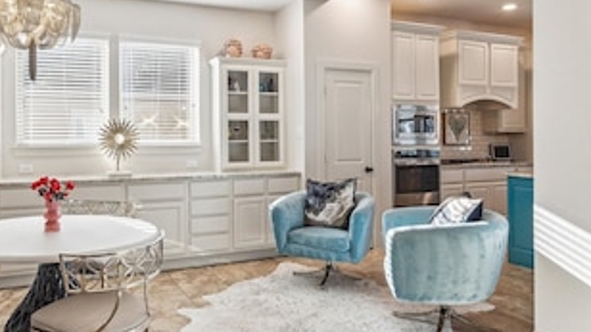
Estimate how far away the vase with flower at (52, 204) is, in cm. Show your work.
Endpoints: (49, 176), (49, 232)
Real span: about 32.6 cm
Span in pixels = 232 - 176 = 56 px
Focal length: about 510 px
Distance = focal length * real span / span in pixels = 510 * 32.6 / 56 = 296.9 cm
